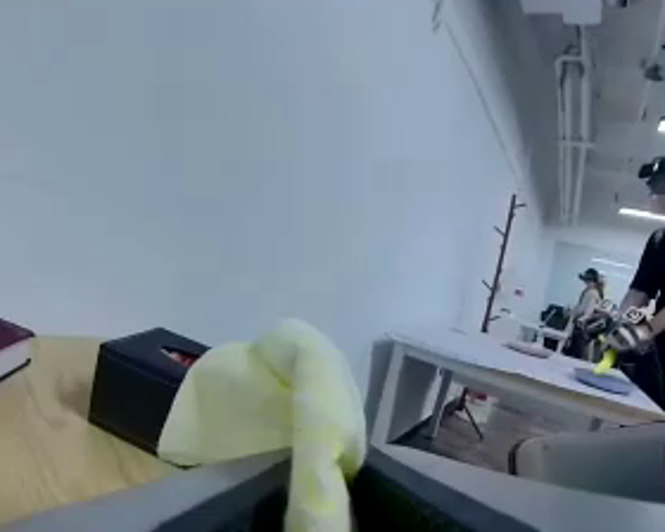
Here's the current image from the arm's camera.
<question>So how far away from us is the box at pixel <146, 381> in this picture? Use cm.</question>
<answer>32.9 cm.</answer>
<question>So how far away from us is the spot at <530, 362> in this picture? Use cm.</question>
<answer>132.9 cm.</answer>
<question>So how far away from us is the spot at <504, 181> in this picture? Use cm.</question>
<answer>265.9 cm.</answer>
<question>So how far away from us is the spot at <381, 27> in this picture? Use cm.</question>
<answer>104.5 cm.</answer>
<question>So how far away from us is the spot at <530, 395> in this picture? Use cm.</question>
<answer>106.9 cm.</answer>
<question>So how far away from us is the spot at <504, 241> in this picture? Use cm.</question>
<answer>227.4 cm.</answer>
